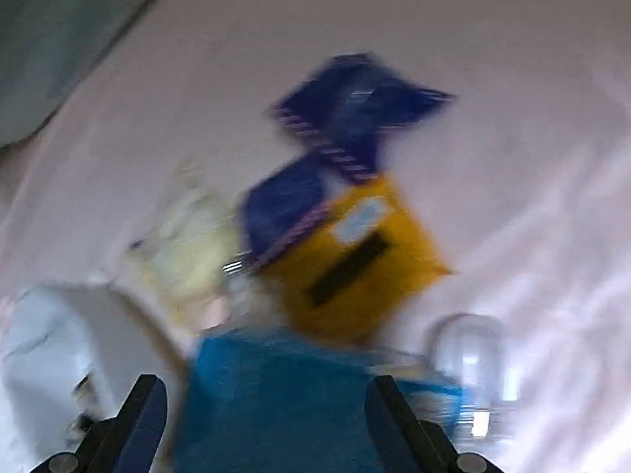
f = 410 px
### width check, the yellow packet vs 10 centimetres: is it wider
no

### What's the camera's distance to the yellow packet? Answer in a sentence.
By my estimate, the yellow packet is 21.3 centimetres from the camera.

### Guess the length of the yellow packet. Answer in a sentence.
The object referred to as the yellow packet is roughly 8.7 centimetres long.

